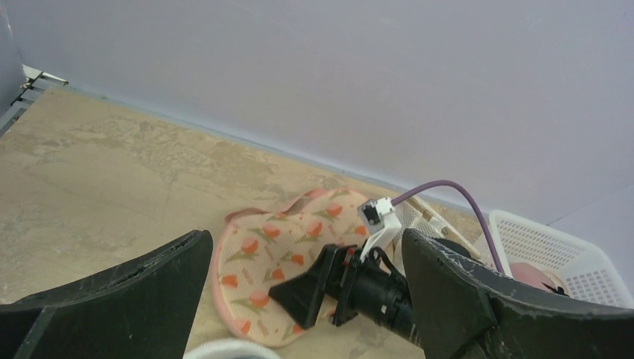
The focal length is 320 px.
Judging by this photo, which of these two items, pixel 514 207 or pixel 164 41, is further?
pixel 514 207

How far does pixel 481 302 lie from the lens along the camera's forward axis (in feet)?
0.25

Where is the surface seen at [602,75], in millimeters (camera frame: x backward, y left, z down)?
(-503, -444, -170)

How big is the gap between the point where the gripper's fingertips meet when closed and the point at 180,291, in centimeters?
5.7

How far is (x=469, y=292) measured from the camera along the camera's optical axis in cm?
8.2

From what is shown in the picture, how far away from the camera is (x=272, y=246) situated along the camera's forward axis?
458mm

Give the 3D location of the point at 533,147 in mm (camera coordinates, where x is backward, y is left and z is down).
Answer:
(-633, -421, -70)

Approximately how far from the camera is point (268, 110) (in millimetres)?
571

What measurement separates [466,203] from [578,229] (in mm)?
306

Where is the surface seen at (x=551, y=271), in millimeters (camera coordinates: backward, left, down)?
(-748, -541, 209)

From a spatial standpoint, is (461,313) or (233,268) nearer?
(461,313)

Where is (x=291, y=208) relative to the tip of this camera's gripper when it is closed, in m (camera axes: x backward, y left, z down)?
(-0.409, 0.045, 0.020)

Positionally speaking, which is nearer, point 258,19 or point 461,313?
point 461,313

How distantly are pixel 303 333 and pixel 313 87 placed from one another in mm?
376

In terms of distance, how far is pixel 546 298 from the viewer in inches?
2.78

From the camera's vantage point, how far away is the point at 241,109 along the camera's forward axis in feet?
1.87

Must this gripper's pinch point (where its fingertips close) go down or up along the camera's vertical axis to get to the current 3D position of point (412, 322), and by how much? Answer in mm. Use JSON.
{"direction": "down", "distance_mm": 123}

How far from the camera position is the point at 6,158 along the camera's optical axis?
0.42 meters

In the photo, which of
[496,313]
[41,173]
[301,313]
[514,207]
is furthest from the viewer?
[514,207]

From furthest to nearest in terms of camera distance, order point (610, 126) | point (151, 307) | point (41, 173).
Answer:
point (610, 126)
point (41, 173)
point (151, 307)

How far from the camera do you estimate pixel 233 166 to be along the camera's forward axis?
1.847 feet

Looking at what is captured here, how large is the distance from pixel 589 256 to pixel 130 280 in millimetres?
914

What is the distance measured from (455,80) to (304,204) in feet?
1.06

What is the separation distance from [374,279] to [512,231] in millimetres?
444

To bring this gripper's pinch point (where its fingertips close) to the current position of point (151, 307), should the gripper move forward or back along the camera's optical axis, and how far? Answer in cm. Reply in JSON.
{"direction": "back", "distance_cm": 5.4}

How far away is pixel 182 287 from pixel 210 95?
1.617 feet

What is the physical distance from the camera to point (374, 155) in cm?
65.6
